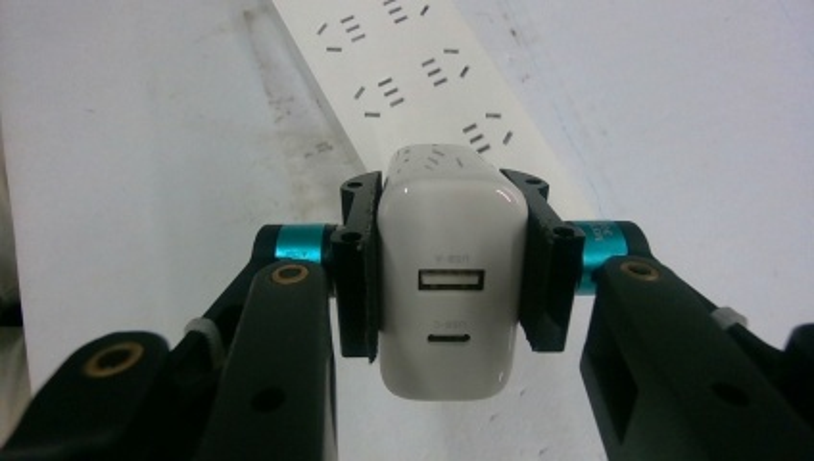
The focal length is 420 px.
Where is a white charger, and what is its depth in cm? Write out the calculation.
Pixel: (454, 212)
Opposite edges: (383, 271), (521, 271)
Apparent span = 521 - 383 = 138 px
True span ≈ 3.1 cm
Depth = focal length × true span / apparent span = 420 × 3.1 / 138 = 9.4 cm
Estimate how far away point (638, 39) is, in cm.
26.2
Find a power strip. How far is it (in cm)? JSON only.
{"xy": [411, 89], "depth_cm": 21.1}
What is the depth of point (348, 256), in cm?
8.3
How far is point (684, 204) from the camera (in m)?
0.236
